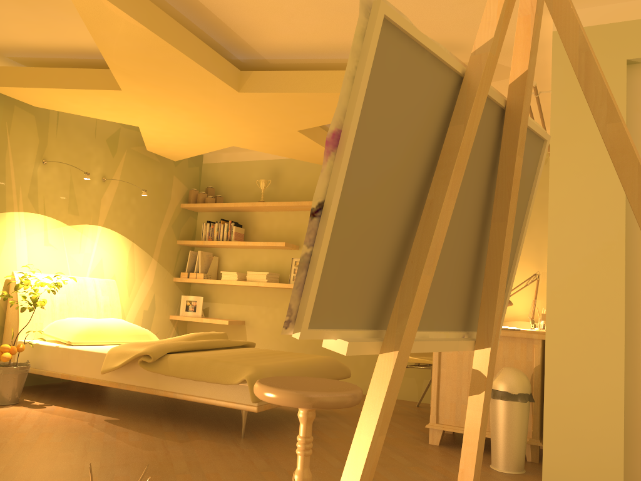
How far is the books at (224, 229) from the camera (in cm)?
589.6
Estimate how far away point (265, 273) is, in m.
5.614
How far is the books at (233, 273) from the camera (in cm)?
576.1
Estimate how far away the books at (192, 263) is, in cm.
601.5
